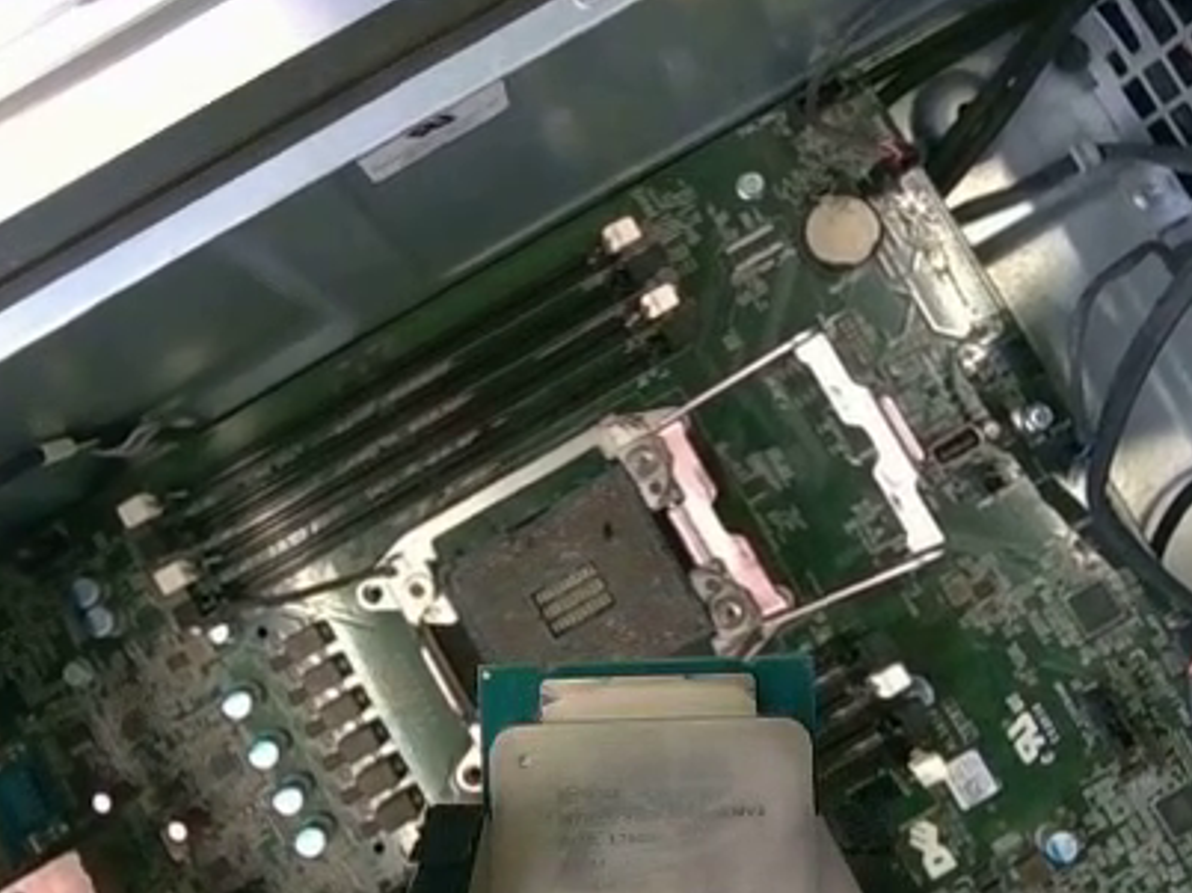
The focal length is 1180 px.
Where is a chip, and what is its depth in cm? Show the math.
Position in the image: (579, 582)
Edge pixels: (475, 654), (670, 547)
Size in the image = √((670 − 475)² + (654 − 547)²) = 222 px
True size ≈ 5.9 cm
Depth = focal length × true size / size in the image = 1180 × 5.9 / 222 = 31.4 cm
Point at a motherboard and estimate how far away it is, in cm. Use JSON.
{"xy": [745, 416], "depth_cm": 32.2}
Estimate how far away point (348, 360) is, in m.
0.325
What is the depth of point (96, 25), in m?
0.354
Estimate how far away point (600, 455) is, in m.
0.320
